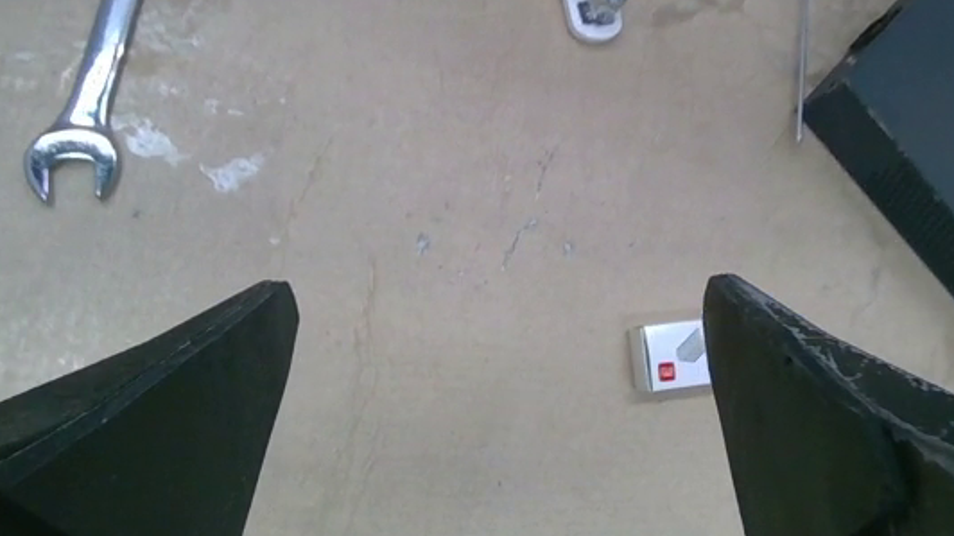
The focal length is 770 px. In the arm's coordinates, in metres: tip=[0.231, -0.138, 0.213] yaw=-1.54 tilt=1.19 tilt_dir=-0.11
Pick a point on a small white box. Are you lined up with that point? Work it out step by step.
Small white box: at (669, 352)
Where the gripper would land if lowered vertically: (361, 369)
Error right in the picture ≈ 0.140 m
Error up in the picture ≈ 0.012 m
Picture right, in the arm's axes = (cos(yaw), sin(yaw)) = (cos(-1.54), sin(-1.54)) = (0.031, -1.000)
Picture up, in the arm's axes = (-sin(yaw), cos(yaw)) = (1.000, 0.031)
Move = error right × picture right + error up × picture up = 0.140 × (0.031, -1.000) + 0.012 × (1.000, 0.031) = (0.016, -0.140) m
New position = tip + move = (0.231, -0.138) + (0.016, -0.140) = (0.247, -0.278) m
Distance to move = √(0.016² + (-0.140)²) = 0.141 m
Lined up (within 0.02 m)? 0.141 ≥ 0.02, so no
